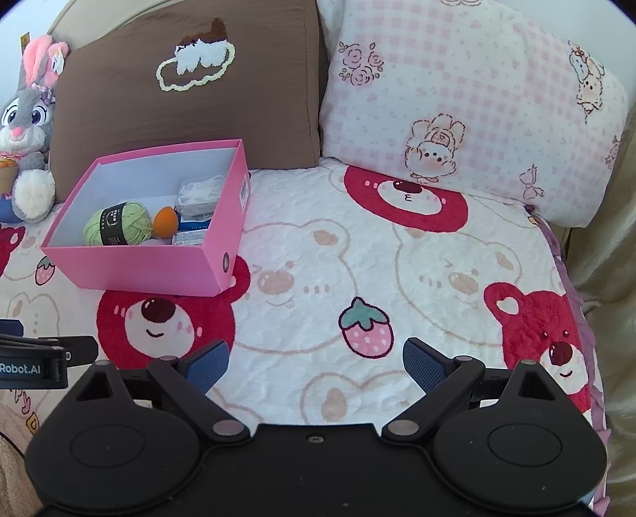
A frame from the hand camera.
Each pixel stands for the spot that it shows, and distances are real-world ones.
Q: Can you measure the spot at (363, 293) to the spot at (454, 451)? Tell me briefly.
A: Around 33.7cm.
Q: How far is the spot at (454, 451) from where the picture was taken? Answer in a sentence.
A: Its depth is about 4.7cm.
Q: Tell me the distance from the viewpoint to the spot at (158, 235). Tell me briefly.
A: Close to 40.0cm.
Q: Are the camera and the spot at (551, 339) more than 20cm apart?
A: Yes
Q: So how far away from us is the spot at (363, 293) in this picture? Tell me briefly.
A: Maybe 38.2cm.
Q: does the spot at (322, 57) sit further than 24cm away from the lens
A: Yes
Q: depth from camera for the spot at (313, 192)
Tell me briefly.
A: Roughly 48.3cm from the viewpoint.
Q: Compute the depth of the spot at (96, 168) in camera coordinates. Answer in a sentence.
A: I'd say 39.5cm.
